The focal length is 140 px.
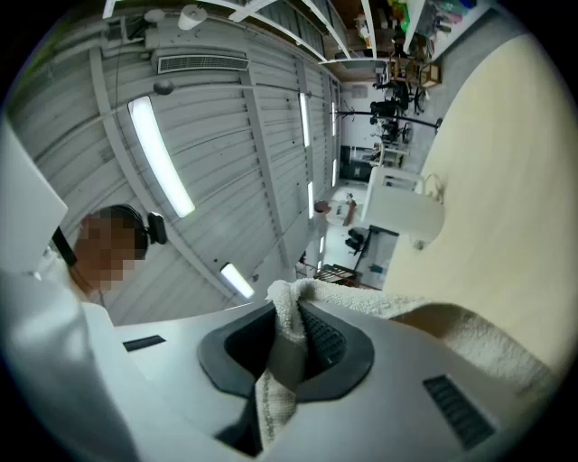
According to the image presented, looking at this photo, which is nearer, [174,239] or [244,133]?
[174,239]

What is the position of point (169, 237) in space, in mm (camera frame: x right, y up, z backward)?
(-1421, -65, -1292)

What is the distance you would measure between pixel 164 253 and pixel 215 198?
3.297ft

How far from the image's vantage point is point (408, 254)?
0.483m

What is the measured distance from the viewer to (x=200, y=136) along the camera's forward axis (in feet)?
4.301

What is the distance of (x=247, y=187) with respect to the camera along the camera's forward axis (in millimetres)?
2276

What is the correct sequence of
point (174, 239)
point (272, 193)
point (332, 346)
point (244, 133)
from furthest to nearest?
point (272, 193), point (244, 133), point (174, 239), point (332, 346)

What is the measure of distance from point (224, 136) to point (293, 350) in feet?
7.525

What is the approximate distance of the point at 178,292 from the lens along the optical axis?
5.116 ft

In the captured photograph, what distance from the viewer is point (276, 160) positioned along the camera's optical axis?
2690 mm

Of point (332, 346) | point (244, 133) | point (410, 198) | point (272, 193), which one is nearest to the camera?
point (332, 346)

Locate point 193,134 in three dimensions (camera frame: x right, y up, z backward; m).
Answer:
(-1.171, 1.178, -1.236)

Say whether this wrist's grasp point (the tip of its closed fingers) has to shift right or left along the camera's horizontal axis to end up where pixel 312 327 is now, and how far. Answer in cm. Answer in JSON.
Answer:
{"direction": "right", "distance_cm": 2.1}

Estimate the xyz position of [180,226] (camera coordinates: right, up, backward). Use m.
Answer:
(-1.405, 0.078, -1.461)

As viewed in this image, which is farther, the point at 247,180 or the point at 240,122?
the point at 247,180

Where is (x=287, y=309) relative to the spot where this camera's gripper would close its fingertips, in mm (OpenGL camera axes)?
(5, -1, 17)

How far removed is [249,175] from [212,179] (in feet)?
2.356

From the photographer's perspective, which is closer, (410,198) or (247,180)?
(410,198)

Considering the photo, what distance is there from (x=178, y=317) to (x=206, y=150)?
2.480 meters

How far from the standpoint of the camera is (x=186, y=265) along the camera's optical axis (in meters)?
1.634

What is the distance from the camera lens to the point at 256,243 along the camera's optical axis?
9.538 ft

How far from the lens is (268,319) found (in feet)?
0.263

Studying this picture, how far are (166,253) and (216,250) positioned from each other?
78.1 centimetres

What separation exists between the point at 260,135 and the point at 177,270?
7.894 feet

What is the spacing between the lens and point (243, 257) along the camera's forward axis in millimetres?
2662

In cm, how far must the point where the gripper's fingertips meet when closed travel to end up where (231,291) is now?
282.2

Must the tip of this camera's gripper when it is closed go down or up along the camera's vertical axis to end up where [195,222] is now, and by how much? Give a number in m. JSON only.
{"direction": "up", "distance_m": 0.186}
